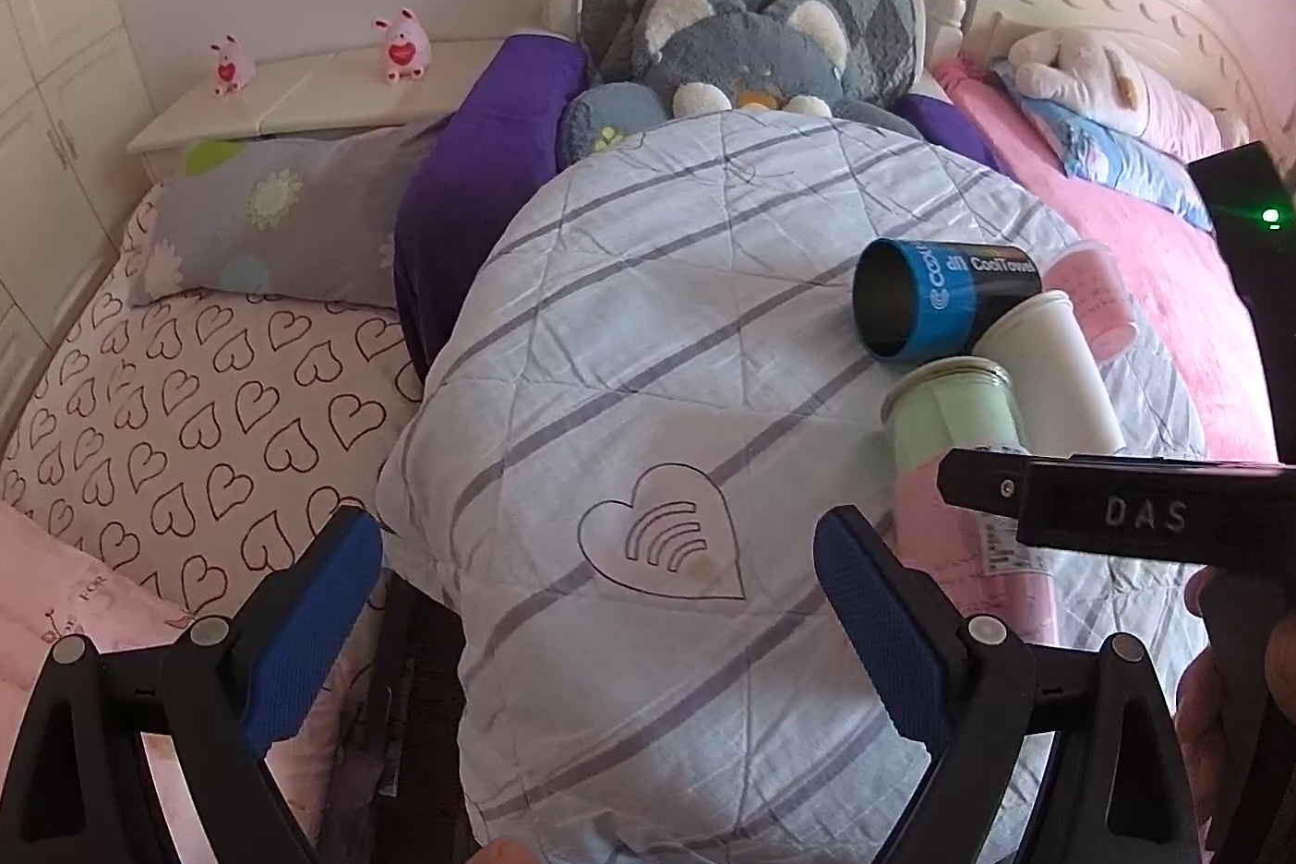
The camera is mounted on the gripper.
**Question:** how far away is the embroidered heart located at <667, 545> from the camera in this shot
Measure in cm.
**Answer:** Looks like 22.1 cm.

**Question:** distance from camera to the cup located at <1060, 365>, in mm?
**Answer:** That's 220 mm.

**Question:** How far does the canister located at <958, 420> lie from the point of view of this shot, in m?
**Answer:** The camera is 0.194 m from the canister located at <958, 420>.

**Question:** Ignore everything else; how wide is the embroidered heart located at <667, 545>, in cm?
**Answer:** Approximately 6.5 cm.

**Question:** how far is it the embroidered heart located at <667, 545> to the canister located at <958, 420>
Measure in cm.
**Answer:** roughly 13.0 cm

